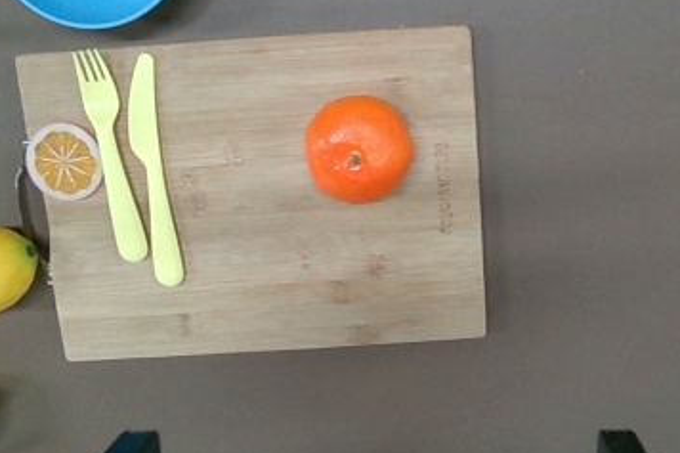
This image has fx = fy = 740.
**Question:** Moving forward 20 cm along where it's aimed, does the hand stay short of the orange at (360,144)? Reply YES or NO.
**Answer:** YES.

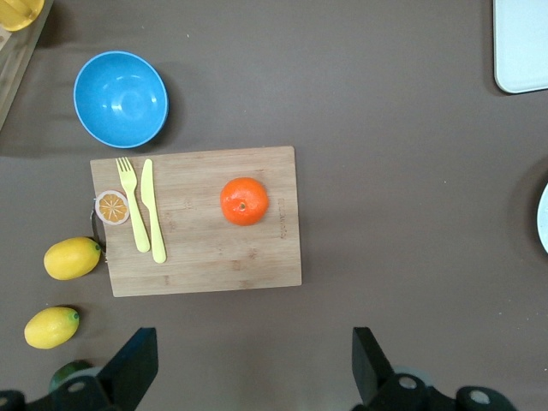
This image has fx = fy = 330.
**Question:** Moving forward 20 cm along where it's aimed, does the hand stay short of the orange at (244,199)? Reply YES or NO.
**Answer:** YES.

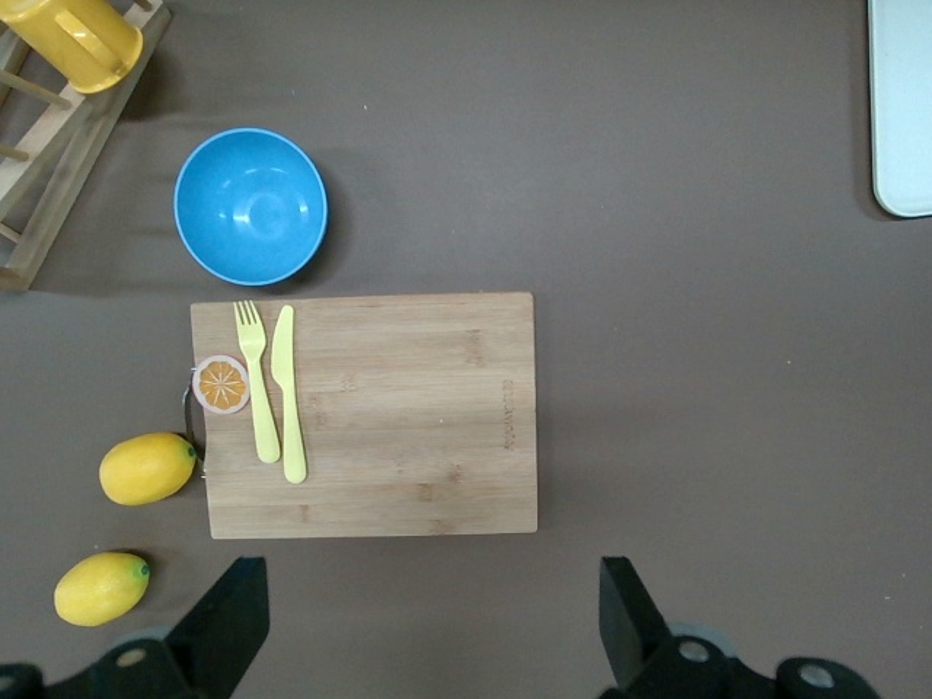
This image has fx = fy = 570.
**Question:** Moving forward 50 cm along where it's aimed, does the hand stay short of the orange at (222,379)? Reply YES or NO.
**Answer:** NO.

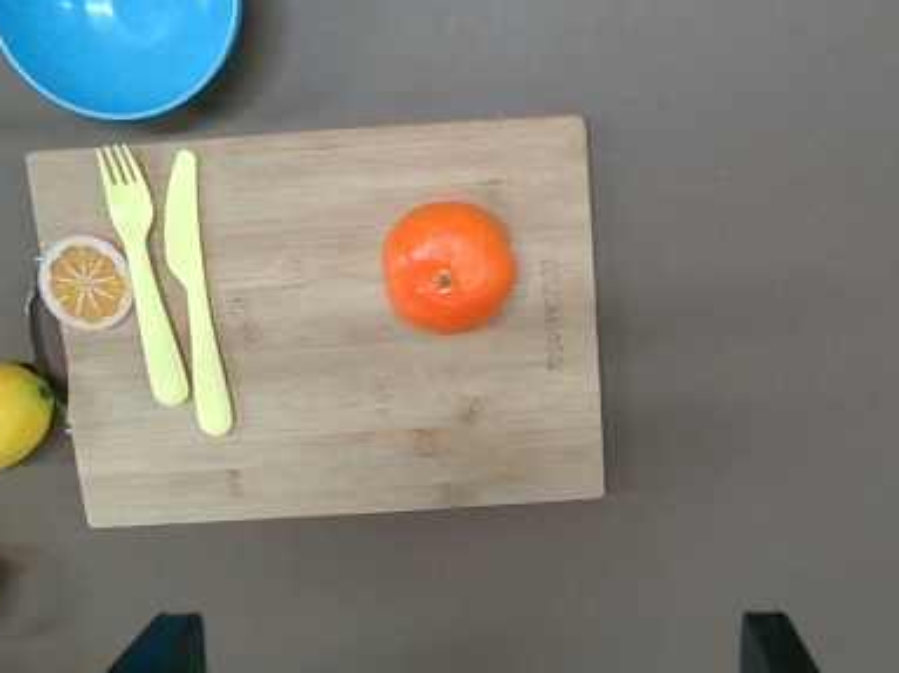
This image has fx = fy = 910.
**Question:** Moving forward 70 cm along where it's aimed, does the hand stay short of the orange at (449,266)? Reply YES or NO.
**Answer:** NO.

